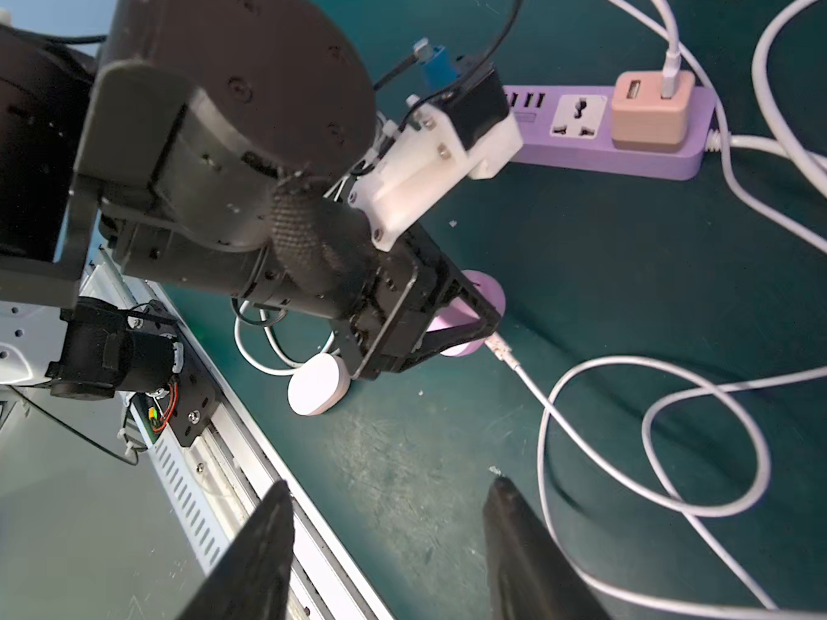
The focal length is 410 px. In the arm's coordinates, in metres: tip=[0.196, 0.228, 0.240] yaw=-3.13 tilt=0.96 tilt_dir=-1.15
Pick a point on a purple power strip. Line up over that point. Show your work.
Purple power strip: at (620, 154)
Spot straight below the gripper: (557, 475)
Error right in the image ~ 0.075 m
Error up in the image ~ 0.201 m
Image right, in the arm's axes = (cos(yaw), sin(yaw)) = (cos(-3.13), sin(-3.13)) = (-1.000, -0.012)
Image up, in the arm's axes = (-sin(yaw), cos(yaw)) = (0.012, -1.000)
Move = error right * image right + error up * image up = 0.075 * (-1.000, -0.012) + 0.201 * (0.012, -1.000) = (-0.073, -0.202) m
Target = tip + move = (0.196, 0.228) + (-0.073, -0.202) = (0.123, 0.026) m
Length of the move = sqrt((-0.073)**2 + (-0.202)**2) = 0.215 m
Lined up to begin with (within 0.02 m)? 0.215 >= 0.02, so no
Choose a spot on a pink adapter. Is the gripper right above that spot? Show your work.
Pink adapter: at (651, 112)
Spot straight below the gripper: (557, 475)
Error right in the image ~ 0.092 m
Error up in the image ~ 0.198 m
Image right, in the arm's axes = (cos(yaw), sin(yaw)) = (cos(-3.13), sin(-3.13)) = (-1.000, -0.012)
Image up, in the arm's axes = (-sin(yaw), cos(yaw)) = (0.012, -1.000)
Move = error right * image right + error up * image up = 0.092 * (-1.000, -0.012) + 0.198 * (0.012, -1.000) = (-0.090, -0.199) m
Target = tip + move = (0.196, 0.228) + (-0.090, -0.199) = (0.106, 0.029) m
Length of the move = sqrt((-0.090)**2 + (-0.199)**2) = 0.218 m
Lined up (within 0.02 m)? 0.218 >= 0.02, so no
